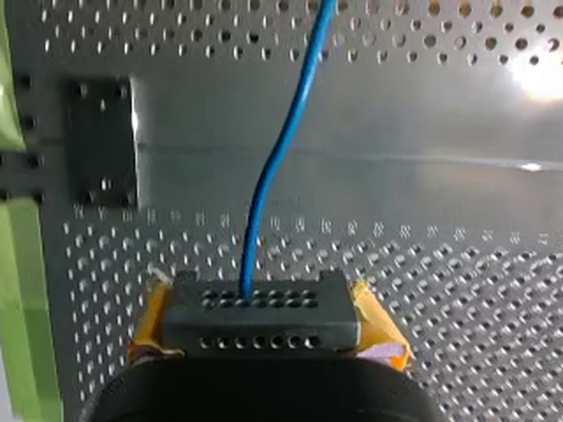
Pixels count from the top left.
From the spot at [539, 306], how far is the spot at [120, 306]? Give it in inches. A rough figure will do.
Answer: 13 in
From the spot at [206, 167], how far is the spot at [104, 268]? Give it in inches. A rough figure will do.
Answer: 5 in
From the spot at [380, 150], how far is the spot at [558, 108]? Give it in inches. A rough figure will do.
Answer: 5 in
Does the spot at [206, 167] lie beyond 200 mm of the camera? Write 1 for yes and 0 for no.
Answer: 1
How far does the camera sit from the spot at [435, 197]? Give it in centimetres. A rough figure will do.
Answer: 40 cm
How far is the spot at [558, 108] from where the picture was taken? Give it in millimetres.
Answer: 379 mm
